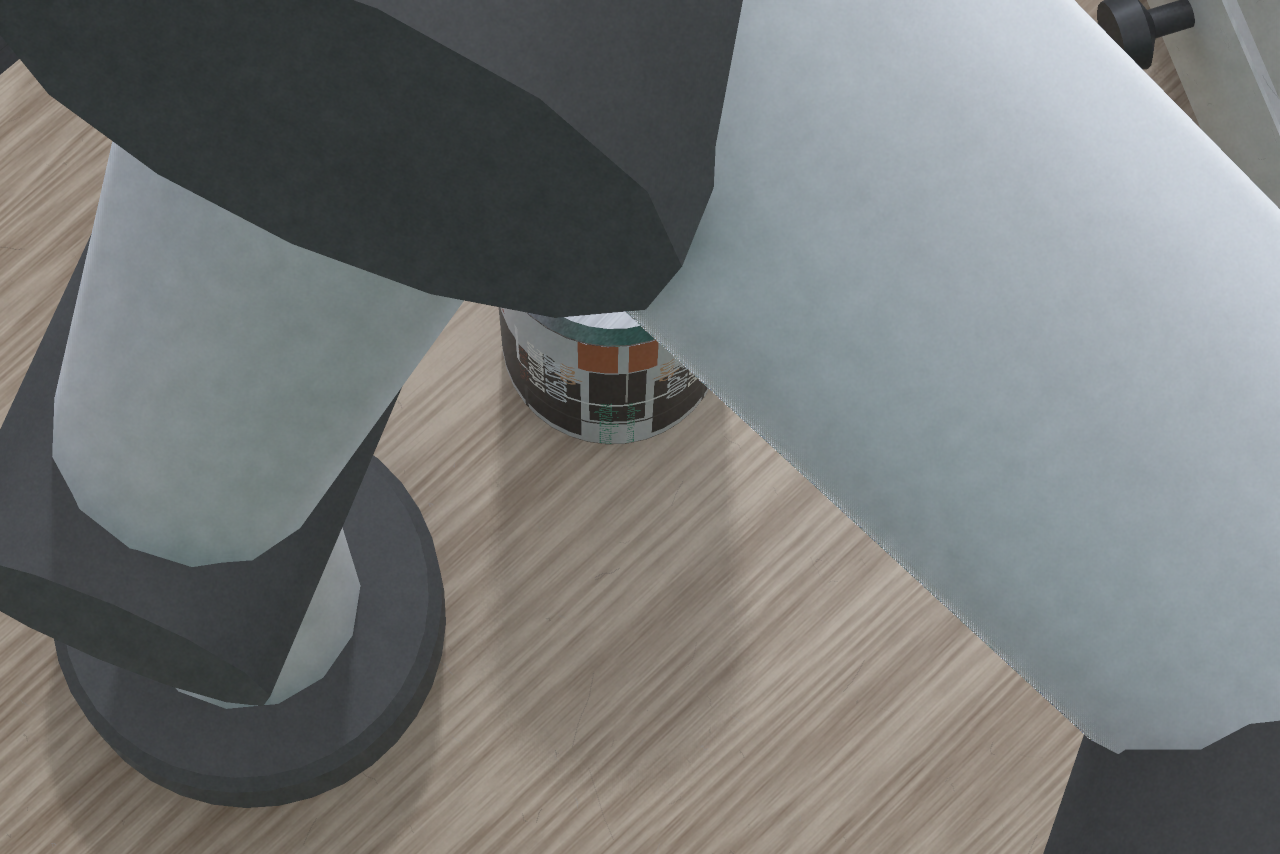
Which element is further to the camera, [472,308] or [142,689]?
[472,308]

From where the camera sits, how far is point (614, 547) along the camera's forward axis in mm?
997

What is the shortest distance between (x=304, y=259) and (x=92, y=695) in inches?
19.25

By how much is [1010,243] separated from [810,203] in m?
0.03

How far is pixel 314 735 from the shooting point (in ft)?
3.09

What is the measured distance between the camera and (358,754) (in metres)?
0.94

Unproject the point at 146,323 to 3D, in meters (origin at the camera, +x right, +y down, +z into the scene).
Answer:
(-0.093, -0.020, 0.568)

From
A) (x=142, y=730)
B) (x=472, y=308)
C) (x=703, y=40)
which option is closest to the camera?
(x=703, y=40)

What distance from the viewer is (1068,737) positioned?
980 millimetres

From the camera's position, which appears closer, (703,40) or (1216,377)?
(703,40)

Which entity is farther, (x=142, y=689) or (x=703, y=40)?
(x=142, y=689)

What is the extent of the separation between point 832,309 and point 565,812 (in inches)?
23.82

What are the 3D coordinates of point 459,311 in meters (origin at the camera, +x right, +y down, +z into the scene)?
(-0.061, -0.039, 1.021)

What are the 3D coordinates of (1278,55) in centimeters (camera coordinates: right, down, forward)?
(19.9, -11.6, 93.8)

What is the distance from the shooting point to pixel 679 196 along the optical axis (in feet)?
1.20

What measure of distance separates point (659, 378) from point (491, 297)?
0.53 meters

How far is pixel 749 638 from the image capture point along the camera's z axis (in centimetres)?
98.8

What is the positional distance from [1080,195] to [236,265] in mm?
168

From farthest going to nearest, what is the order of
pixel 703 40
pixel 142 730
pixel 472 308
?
pixel 472 308 → pixel 142 730 → pixel 703 40

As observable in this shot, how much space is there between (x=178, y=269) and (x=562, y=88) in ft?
0.64

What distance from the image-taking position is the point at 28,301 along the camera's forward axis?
1.02m

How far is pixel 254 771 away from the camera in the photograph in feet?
3.08

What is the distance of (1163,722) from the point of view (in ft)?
1.35
